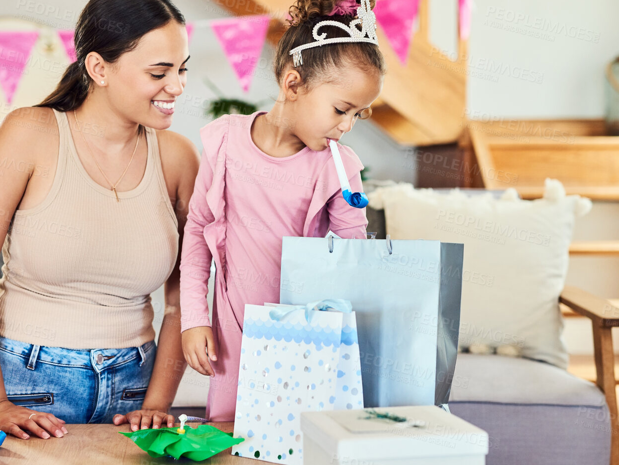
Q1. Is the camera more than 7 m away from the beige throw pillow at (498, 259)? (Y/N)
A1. N.

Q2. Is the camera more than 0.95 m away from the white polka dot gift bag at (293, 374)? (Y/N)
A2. Y.

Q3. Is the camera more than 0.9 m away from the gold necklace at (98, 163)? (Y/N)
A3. Y.

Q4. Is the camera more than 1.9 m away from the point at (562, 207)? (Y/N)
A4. Y.

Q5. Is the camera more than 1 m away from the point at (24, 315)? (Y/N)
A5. Y.

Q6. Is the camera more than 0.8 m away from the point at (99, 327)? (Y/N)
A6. Y.

